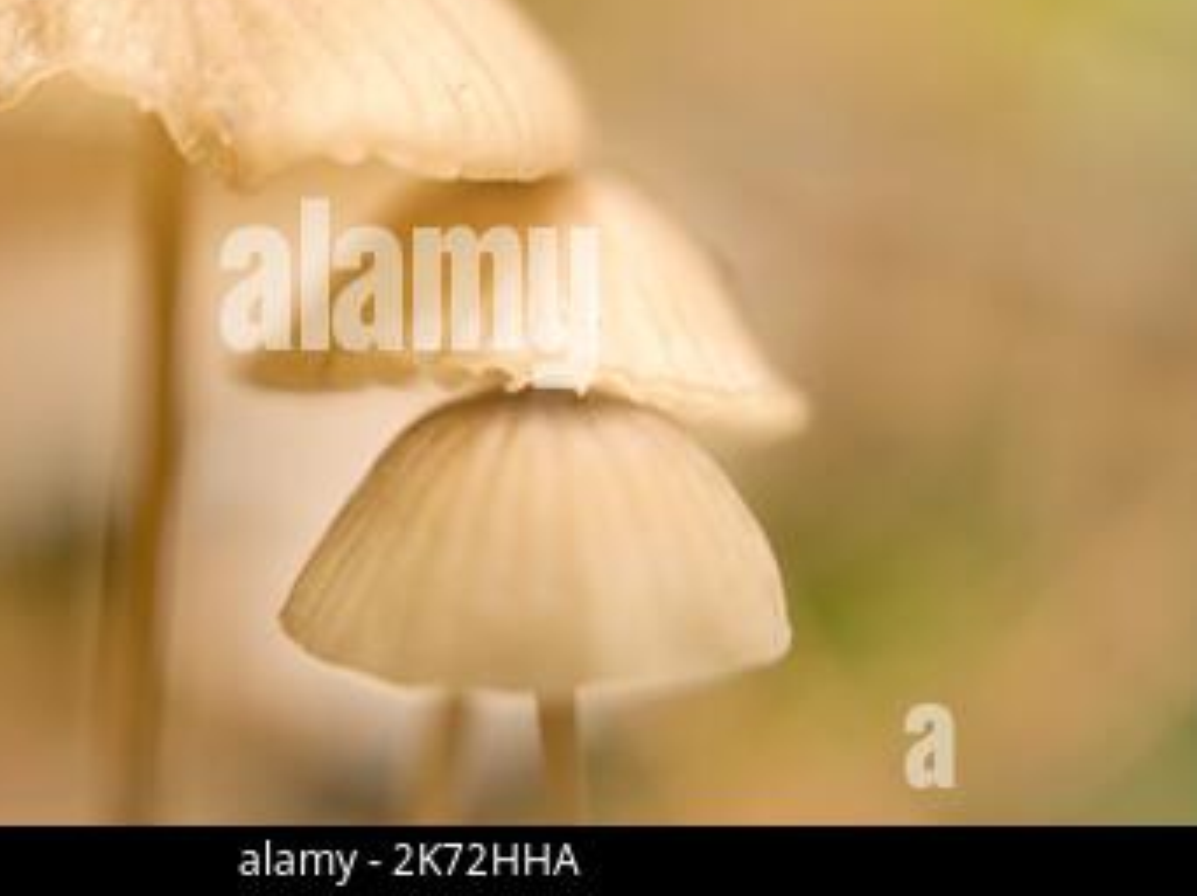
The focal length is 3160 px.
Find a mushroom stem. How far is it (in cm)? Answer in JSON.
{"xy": [152, 509], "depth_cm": 9.3}
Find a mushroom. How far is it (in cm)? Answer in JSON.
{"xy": [201, 61], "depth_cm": 8.0}
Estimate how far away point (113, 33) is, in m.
0.080
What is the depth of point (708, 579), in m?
0.082
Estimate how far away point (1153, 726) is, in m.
0.104
